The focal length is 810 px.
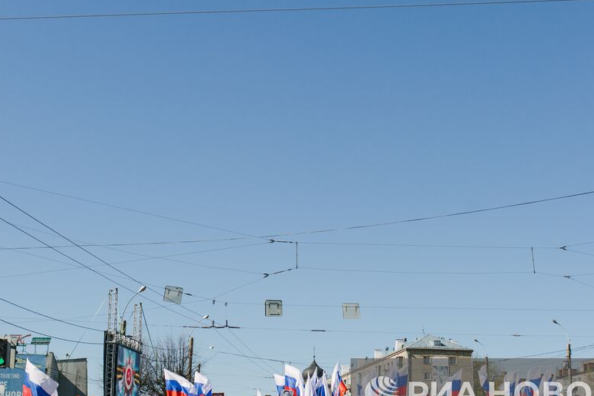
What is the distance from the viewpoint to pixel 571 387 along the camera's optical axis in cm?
1722

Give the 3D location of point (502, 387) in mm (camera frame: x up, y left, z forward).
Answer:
(-4094, -4443, 17427)

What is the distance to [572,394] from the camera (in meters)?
17.1

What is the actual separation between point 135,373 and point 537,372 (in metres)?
32.8

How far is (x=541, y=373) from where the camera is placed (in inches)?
697

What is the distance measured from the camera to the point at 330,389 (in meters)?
34.7

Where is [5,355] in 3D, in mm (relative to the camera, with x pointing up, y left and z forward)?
(-5146, 9496, 27543)

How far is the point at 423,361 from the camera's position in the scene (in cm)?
2249

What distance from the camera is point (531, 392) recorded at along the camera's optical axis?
17281 mm

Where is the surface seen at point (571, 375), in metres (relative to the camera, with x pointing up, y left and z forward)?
(-4.07, -6.29, 18.42)

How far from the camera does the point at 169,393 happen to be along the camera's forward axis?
34.0 metres

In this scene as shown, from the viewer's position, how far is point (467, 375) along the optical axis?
708 inches

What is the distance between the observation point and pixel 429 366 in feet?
69.3
